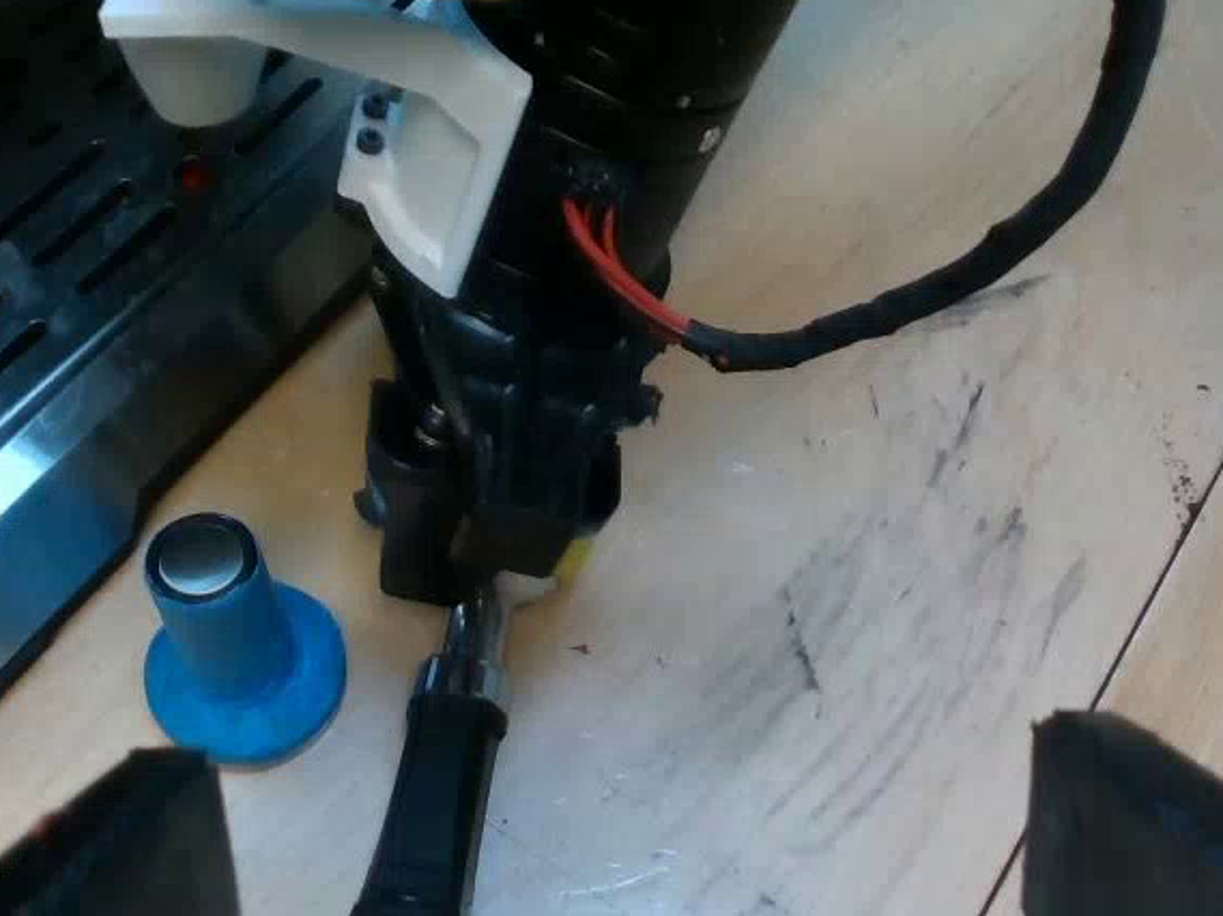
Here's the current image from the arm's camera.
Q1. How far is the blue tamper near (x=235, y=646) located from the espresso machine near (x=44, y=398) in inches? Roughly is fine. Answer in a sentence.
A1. The direct distance between the blue tamper and the espresso machine works out to 3 inches.

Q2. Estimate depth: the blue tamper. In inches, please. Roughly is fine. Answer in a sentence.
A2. The range from the camera to the blue tamper is 12 inches.

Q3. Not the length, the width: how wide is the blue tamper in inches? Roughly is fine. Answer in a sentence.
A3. The blue tamper has a width of 2 inches.

